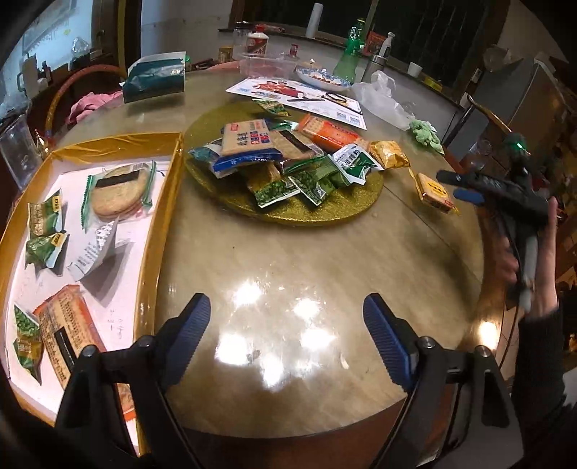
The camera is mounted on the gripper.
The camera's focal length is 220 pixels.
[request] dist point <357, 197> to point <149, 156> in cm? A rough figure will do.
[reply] 27 centimeters
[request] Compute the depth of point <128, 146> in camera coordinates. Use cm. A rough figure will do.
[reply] 20 centimeters
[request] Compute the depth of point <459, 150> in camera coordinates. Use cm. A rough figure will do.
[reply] 86 centimeters
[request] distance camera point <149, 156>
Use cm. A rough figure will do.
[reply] 22 centimeters
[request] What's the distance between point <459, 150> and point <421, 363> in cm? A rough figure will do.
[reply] 130 centimeters
